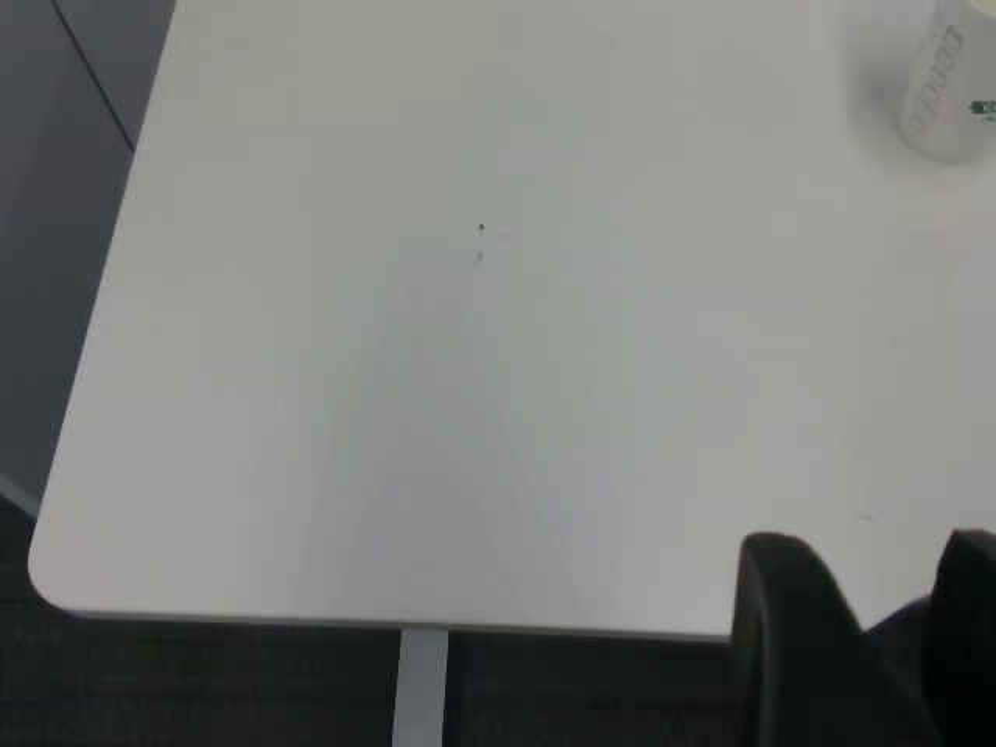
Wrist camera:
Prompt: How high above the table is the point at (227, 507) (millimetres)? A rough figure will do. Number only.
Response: 0

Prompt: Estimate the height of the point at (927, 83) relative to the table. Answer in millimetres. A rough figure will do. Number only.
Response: 44

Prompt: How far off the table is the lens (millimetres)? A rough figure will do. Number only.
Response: 466

